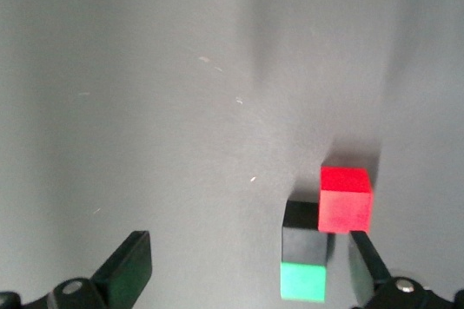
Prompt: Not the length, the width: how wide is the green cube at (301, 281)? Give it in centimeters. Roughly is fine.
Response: 3 cm

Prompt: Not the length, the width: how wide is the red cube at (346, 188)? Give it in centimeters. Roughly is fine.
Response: 4 cm

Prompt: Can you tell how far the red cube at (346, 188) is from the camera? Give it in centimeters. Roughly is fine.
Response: 24 cm

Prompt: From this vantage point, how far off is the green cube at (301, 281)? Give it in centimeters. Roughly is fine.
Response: 26 cm

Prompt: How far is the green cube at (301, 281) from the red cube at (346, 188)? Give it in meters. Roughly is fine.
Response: 0.08 m

